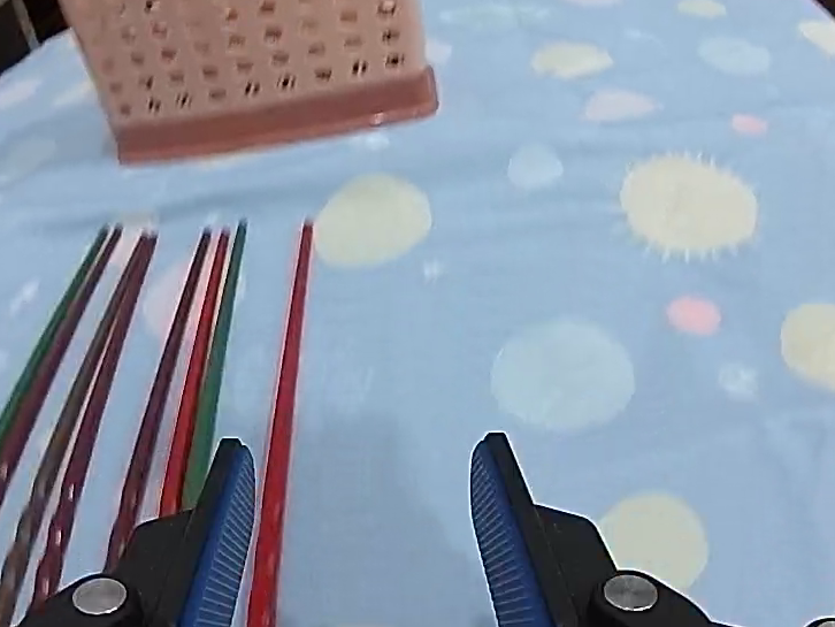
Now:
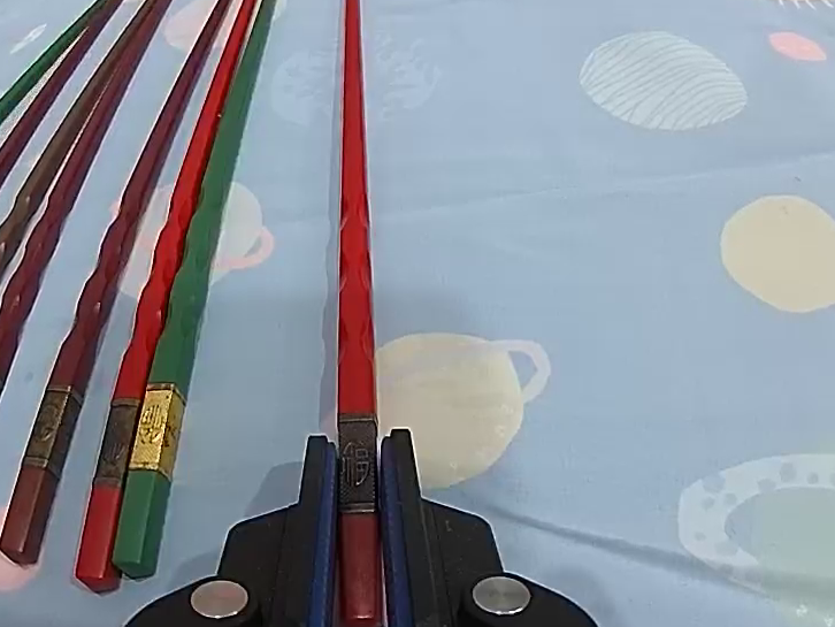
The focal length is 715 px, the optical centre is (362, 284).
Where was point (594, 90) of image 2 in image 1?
[500, 392]
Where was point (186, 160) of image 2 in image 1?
[170, 462]
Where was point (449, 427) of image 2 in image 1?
out of view
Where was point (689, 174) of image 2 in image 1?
[571, 478]
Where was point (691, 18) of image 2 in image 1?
[598, 296]
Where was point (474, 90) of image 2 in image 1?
[400, 396]
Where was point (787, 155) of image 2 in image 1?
[661, 448]
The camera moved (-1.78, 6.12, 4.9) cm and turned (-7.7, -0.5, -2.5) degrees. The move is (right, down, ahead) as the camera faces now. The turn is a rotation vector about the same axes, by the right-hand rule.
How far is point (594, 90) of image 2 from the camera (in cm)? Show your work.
Match in image 1: (500, 392)
Lens distortion: too large to triangulate
Depth by eye ≈ 18.9 cm
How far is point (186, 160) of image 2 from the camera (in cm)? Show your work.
Match in image 1: (170, 462)
Lens distortion: too large to triangulate
Depth by eye ≈ 19.2 cm
